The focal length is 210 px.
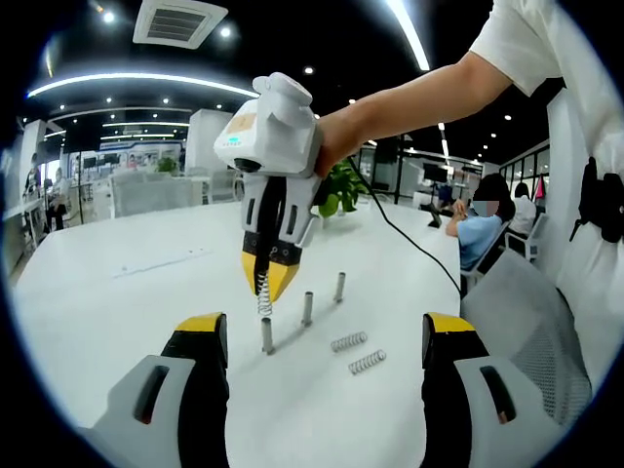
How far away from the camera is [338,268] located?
1.634 feet

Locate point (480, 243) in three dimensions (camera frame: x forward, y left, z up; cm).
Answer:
(83.9, -83.3, -8.1)

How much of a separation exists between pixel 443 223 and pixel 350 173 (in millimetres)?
918

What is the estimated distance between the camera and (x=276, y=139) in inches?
5.13

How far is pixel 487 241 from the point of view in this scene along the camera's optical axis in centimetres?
82.4

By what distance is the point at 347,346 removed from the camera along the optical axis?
0.845ft

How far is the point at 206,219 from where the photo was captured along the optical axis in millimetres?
766

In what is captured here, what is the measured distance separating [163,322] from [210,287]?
130 millimetres

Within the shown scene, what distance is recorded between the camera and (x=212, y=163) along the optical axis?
487.9cm

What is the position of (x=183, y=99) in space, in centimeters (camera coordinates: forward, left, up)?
(365.3, 350.6, 327.6)

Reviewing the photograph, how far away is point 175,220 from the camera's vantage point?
0.698m

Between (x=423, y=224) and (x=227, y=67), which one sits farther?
(x=227, y=67)

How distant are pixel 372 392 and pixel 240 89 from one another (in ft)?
15.698

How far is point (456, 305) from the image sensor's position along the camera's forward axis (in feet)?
1.164

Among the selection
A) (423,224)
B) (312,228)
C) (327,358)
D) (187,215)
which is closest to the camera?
(312,228)

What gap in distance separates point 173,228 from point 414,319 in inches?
30.68

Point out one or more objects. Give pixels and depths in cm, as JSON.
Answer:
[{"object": "spring", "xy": [262, 294], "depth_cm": 19.7}]

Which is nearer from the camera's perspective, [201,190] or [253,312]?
[253,312]
